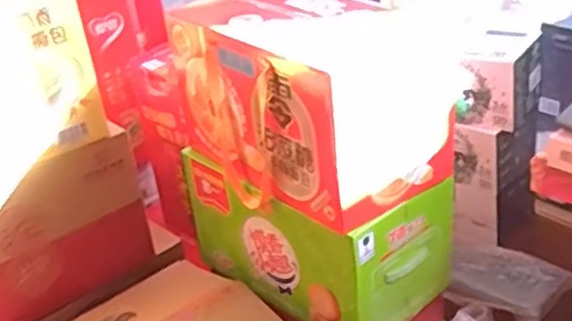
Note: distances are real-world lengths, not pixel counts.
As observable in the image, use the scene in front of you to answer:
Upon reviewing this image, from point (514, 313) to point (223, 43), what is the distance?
77.9 centimetres

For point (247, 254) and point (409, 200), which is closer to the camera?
point (409, 200)

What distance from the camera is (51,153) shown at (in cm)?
122.2

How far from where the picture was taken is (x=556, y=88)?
61.55 inches

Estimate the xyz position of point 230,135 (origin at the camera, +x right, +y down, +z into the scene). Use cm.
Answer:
(-8.8, -3.9, 120.3)

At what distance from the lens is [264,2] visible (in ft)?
4.036

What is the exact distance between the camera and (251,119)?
112.2 cm

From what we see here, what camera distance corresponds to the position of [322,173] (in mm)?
1035

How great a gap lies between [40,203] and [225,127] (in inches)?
12.90

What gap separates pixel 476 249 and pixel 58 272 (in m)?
0.846

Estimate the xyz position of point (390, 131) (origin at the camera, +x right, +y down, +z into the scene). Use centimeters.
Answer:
(15.3, -4.2, 105.1)

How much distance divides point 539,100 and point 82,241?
3.373ft

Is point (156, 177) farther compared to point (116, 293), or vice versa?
point (156, 177)

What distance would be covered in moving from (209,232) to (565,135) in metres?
0.679

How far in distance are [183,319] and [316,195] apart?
319mm

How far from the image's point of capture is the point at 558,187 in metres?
1.278

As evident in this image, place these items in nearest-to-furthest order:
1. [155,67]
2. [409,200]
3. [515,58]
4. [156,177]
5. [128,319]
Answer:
1. [409,200]
2. [128,319]
3. [515,58]
4. [155,67]
5. [156,177]

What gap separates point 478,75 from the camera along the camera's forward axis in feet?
4.641

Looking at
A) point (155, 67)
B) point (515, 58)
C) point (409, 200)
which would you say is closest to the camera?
point (409, 200)

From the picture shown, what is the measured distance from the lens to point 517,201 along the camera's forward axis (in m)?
1.644

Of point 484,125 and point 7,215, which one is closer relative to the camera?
point 7,215

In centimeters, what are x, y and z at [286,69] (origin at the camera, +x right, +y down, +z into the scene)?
(0.3, -12.8, 104.3)

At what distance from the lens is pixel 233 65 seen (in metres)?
1.118
